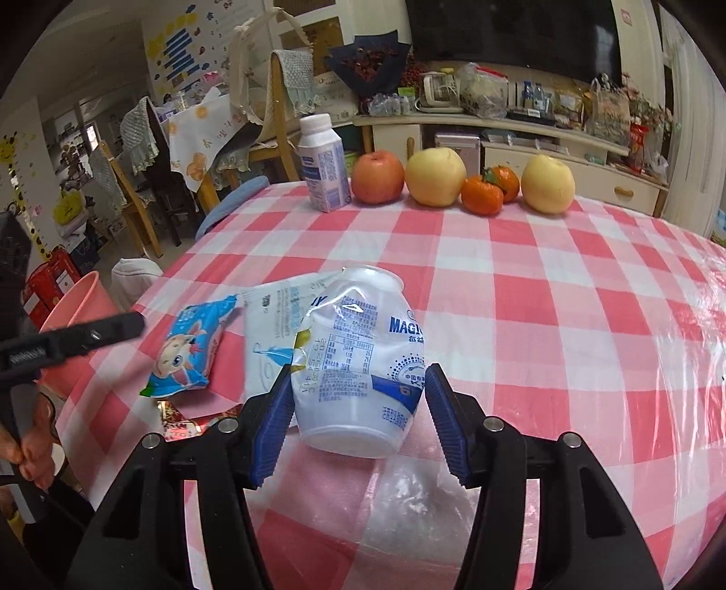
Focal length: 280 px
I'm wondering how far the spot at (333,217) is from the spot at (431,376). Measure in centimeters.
Looks like 29.8 cm.
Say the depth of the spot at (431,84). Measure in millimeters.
Approximately 1002 mm.
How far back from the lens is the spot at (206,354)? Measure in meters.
Somewhere near 0.185 m.
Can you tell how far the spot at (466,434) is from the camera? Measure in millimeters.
Looks like 73 mm.
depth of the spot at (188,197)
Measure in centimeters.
It's 124.1 cm away.
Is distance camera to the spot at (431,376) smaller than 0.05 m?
no
